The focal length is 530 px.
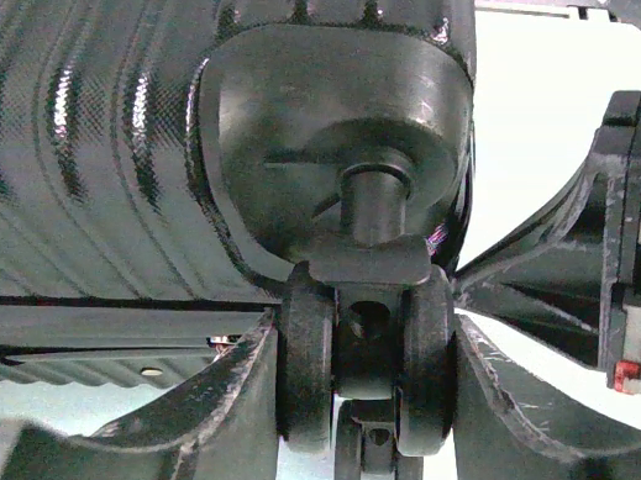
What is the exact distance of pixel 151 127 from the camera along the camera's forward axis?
5.79 inches

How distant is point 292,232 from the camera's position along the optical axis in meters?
0.166

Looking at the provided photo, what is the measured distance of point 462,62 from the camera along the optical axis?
0.158 m

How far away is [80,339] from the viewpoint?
0.683 ft

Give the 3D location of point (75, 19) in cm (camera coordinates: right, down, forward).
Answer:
(-6.7, -6.1, 15.8)

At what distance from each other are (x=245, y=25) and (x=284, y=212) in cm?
5.4

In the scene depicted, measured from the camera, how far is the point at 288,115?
145 mm

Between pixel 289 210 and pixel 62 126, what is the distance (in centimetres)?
6.3

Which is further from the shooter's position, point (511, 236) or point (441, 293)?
point (511, 236)

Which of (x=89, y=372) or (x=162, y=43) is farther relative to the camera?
(x=89, y=372)

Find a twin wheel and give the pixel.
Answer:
(306, 358)

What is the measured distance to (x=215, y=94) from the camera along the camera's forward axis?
0.479ft

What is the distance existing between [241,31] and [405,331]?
94mm

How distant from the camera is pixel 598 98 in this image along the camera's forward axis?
1.383 ft

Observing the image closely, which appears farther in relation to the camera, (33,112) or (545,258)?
(545,258)

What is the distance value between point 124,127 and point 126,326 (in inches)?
3.22

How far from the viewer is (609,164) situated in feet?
0.491

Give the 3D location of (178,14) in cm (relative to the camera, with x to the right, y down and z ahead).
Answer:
(-4.0, -6.4, 15.8)
